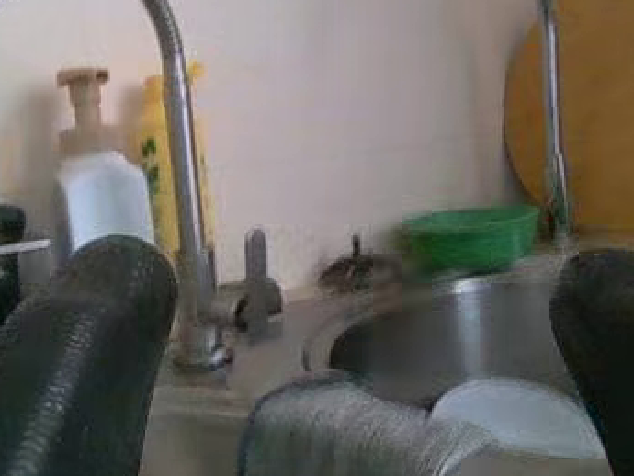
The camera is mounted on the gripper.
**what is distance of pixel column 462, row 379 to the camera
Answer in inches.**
Around 25.6 inches

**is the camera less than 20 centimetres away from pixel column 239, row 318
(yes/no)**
No

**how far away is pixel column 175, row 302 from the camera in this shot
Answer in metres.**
Around 0.109 metres

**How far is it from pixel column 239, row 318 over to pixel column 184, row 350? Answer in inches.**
Around 2.0 inches

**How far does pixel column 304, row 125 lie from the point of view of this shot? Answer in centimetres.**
Around 68.0 centimetres

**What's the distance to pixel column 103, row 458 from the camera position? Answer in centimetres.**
Around 7.3 centimetres

